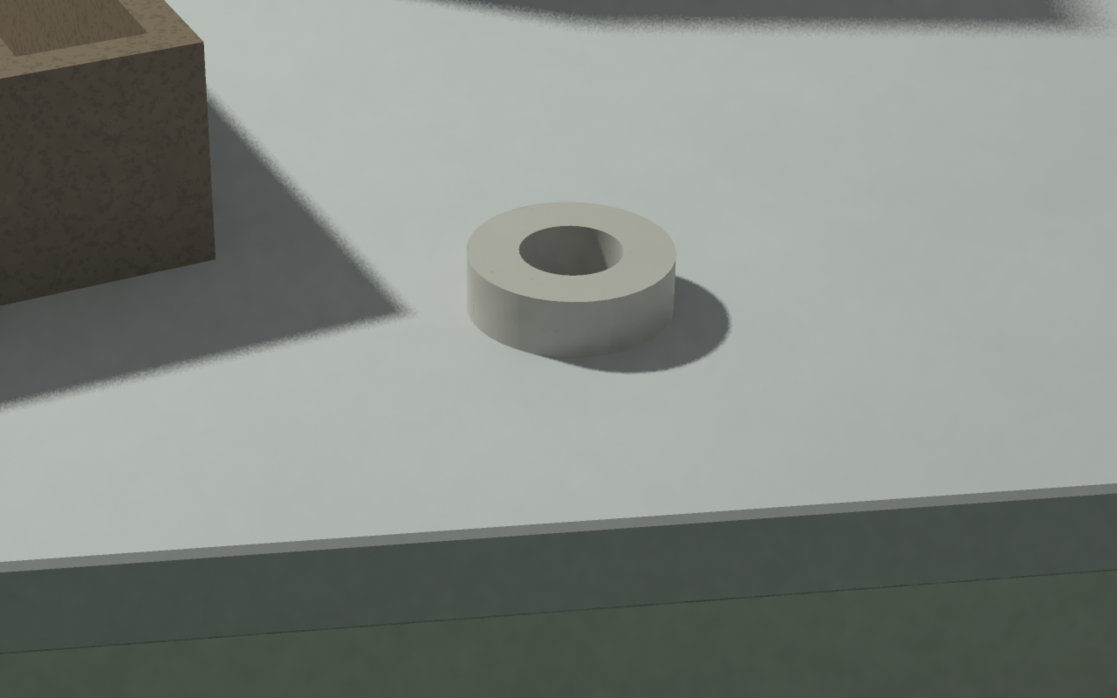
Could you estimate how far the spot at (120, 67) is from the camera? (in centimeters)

79.2 cm

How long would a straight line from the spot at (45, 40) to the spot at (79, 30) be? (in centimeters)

4.7 cm

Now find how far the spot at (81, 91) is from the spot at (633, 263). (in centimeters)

17.3 cm

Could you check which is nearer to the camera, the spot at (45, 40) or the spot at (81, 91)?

the spot at (81, 91)

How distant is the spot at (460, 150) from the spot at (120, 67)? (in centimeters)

15.3 cm

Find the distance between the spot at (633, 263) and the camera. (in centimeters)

80.2 cm

